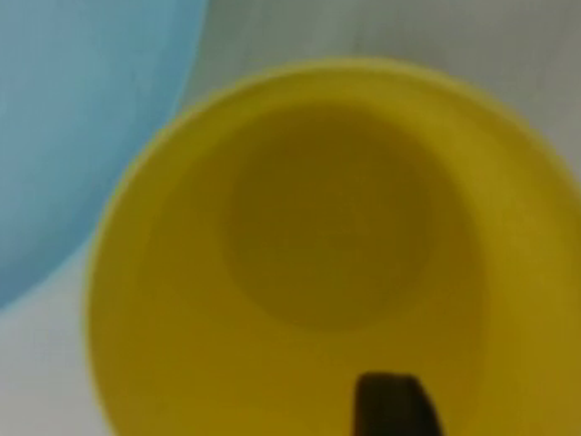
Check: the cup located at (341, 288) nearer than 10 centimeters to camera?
no
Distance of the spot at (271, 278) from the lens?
Depth: 24.3 centimeters.
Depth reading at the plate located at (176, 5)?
The camera is 23.3 centimeters from the plate located at (176, 5).
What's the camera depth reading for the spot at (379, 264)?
The spot at (379, 264) sits about 24.2 centimeters away.
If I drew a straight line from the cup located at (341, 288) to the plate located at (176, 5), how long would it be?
They're about 7.8 centimeters apart.
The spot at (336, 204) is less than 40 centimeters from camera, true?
yes
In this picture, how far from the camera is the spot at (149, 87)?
23.7 centimeters.
